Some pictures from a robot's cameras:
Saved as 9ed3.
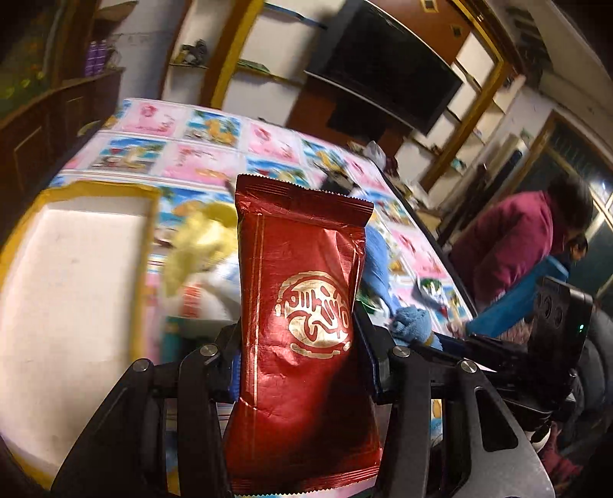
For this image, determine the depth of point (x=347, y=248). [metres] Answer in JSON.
{"value_m": 0.128}
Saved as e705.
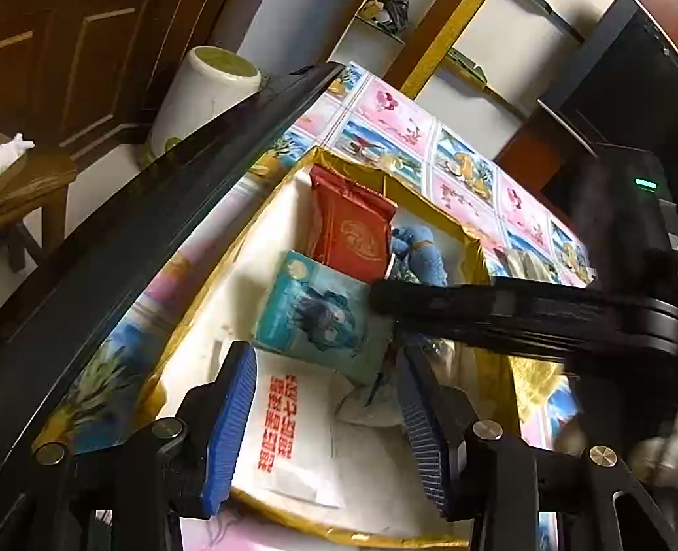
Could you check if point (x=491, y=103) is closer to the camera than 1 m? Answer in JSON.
{"value": false}
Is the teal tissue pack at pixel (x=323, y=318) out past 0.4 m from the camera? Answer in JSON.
{"value": false}
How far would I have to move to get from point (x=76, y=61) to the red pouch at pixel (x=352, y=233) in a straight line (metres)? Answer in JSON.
{"value_m": 1.028}
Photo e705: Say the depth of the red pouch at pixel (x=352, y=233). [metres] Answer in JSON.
{"value_m": 0.291}
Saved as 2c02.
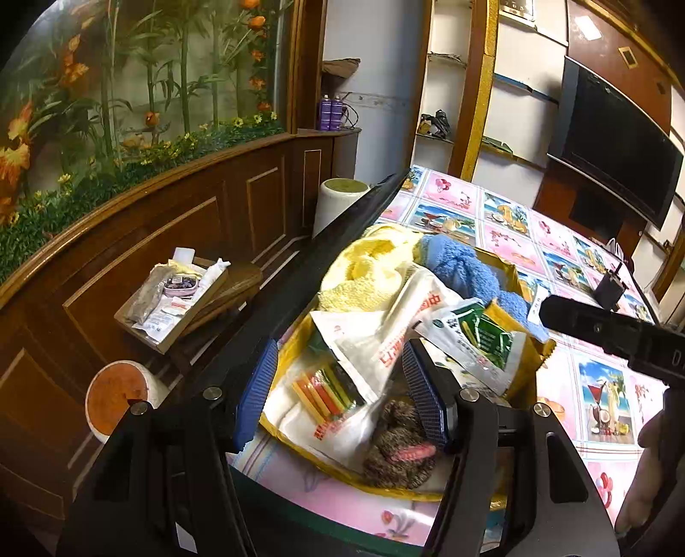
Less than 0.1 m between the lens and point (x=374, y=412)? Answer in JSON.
{"value": false}
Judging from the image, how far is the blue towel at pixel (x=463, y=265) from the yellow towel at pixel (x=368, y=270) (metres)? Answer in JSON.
{"value_m": 0.091}
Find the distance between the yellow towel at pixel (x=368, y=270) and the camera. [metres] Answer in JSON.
{"value_m": 0.216}
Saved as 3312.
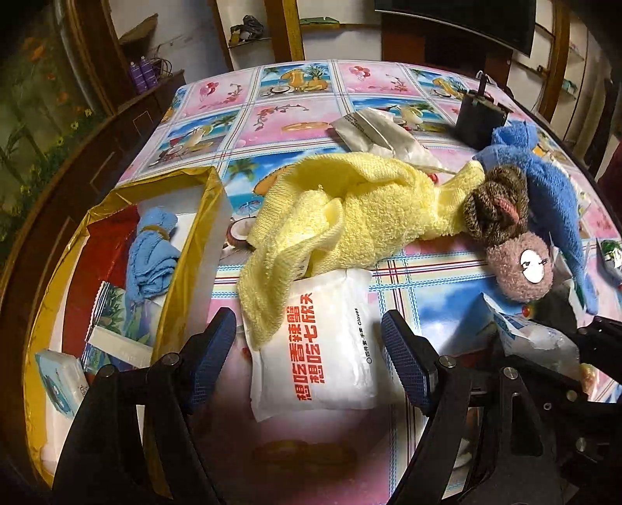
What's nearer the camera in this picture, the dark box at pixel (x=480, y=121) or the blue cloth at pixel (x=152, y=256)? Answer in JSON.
{"value": "blue cloth"}
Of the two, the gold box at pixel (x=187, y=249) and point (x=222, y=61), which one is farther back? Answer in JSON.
{"value": "point (x=222, y=61)"}
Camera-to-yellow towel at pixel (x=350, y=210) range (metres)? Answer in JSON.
{"value_m": 0.120}
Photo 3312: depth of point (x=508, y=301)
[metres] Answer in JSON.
{"value_m": 0.117}
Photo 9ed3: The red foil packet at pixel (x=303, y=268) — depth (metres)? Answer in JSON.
{"value_m": 0.110}
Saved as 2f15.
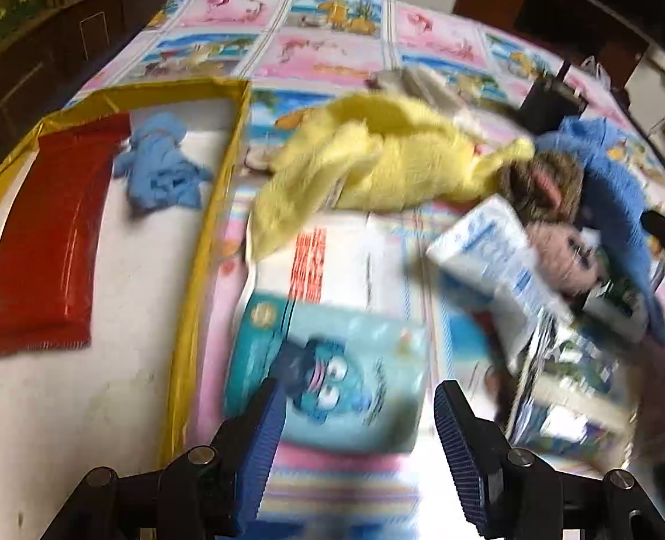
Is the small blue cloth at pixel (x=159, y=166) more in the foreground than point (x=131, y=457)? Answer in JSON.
{"value": false}
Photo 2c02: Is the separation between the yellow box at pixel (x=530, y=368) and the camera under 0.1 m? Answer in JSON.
{"value": false}
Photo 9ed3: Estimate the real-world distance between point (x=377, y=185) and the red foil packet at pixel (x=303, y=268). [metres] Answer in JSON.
{"value_m": 0.585}
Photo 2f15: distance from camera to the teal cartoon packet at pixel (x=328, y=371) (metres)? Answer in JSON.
{"value_m": 0.127}
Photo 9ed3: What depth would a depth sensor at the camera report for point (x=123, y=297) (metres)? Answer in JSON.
{"value_m": 0.168}
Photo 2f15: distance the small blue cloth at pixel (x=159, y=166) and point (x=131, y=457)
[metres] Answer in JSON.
{"value_m": 0.146}
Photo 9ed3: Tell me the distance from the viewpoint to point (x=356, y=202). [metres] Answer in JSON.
{"value_m": 0.138}
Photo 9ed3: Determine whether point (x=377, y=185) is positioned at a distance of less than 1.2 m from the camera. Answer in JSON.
{"value": true}
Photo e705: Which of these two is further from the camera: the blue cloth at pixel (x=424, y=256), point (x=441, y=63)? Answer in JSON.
{"value": "point (x=441, y=63)"}
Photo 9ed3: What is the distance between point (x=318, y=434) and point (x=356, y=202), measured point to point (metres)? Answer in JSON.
{"value_m": 0.123}
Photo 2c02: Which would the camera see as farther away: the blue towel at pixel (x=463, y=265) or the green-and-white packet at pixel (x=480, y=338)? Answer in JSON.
{"value": "blue towel"}
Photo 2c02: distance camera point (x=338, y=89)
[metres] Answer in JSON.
{"value_m": 1.450}
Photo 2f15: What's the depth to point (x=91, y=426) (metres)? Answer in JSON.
{"value_m": 0.122}
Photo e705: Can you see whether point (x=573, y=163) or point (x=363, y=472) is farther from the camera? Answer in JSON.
{"value": "point (x=573, y=163)"}
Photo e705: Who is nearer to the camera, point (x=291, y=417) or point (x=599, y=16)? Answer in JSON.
{"value": "point (x=291, y=417)"}
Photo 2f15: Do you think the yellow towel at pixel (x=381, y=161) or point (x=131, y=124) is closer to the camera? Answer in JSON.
{"value": "yellow towel at pixel (x=381, y=161)"}
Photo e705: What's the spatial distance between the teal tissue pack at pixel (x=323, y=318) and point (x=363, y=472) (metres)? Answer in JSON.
{"value_m": 0.085}
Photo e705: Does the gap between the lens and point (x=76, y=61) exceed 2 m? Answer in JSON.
{"value": false}
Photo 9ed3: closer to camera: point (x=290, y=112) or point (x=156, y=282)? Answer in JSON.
{"value": "point (x=156, y=282)"}
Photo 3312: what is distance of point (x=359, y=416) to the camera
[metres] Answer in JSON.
{"value_m": 0.098}
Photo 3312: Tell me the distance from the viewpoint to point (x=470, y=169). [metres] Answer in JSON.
{"value_m": 0.134}
